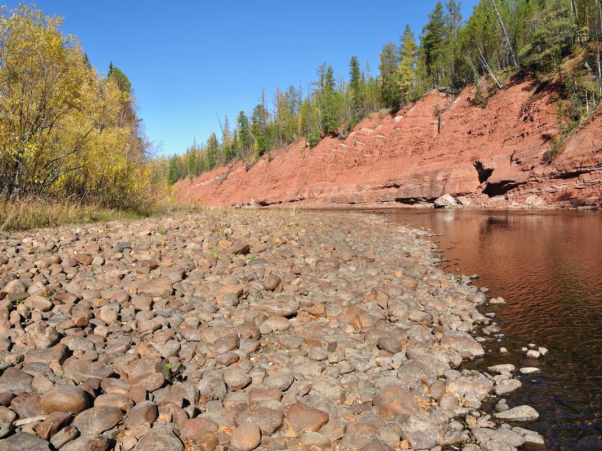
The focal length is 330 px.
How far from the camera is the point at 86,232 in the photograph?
7827mm

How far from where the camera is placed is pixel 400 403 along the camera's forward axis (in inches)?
115

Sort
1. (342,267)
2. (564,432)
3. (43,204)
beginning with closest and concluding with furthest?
(564,432) → (342,267) → (43,204)

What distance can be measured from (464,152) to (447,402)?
38.0 meters

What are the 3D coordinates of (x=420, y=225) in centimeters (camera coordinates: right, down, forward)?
(647, 1, 1772)

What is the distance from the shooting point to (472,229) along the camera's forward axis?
621 inches

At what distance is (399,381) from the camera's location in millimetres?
3358

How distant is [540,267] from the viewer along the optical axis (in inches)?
314

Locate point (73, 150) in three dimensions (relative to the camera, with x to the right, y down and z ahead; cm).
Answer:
(-732, -243, 1047)

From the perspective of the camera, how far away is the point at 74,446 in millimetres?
2277

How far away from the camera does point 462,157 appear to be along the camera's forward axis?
116 ft

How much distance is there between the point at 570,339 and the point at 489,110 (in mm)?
40249

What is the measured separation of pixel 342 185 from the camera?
4684cm

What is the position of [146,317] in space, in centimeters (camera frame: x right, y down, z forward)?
(-204, 121, 430)

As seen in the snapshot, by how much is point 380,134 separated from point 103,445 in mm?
50801

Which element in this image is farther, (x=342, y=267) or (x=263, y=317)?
(x=342, y=267)

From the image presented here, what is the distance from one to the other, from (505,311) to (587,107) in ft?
100

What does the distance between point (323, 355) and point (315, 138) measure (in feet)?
188

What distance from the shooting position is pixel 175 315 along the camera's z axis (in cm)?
446

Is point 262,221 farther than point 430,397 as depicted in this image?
Yes

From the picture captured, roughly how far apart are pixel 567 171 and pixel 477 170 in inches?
362

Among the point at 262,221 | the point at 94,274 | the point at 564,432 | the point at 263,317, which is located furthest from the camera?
the point at 262,221
